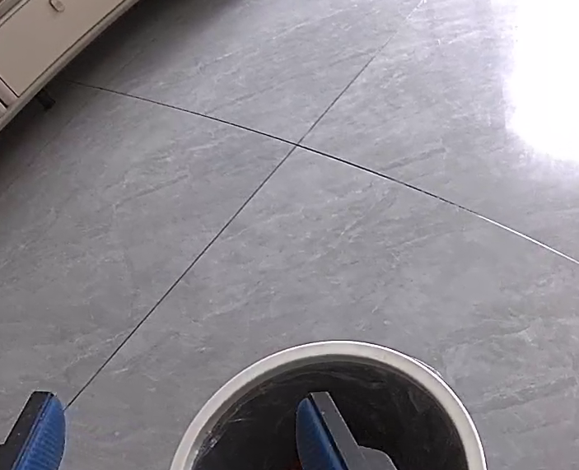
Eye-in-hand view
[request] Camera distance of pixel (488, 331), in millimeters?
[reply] 635 millimeters
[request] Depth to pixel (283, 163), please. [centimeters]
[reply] 95.5 centimeters
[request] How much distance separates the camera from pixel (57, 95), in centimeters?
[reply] 153.5 centimeters
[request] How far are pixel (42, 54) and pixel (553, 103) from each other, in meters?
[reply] 1.354 meters
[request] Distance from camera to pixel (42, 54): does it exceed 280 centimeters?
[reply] Nope
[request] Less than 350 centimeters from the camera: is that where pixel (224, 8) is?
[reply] Yep
